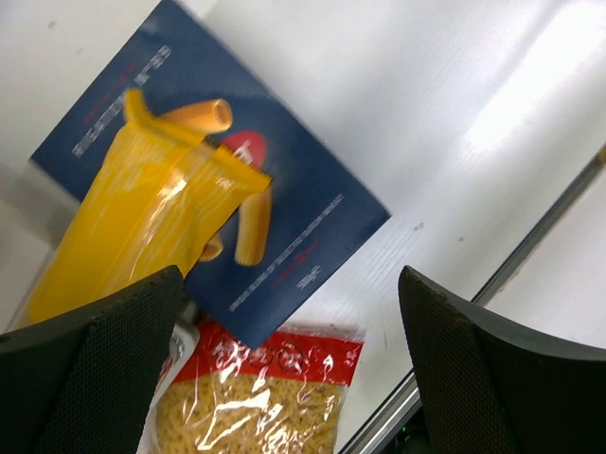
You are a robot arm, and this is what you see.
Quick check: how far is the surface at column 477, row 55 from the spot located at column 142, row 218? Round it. 28 centimeters.
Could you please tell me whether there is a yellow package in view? Yes, there is.
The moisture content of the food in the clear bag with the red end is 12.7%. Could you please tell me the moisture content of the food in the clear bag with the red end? 12.7%
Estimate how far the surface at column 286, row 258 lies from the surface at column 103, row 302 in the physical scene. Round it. 15 centimeters.
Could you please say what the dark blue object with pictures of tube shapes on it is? It is a package of tube-shaped pasta.
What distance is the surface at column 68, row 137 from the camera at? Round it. 23 centimeters.
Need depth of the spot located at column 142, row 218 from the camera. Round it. 20 centimeters.
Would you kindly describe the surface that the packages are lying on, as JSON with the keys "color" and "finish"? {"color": "white", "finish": "smooth and slightly shiny"}
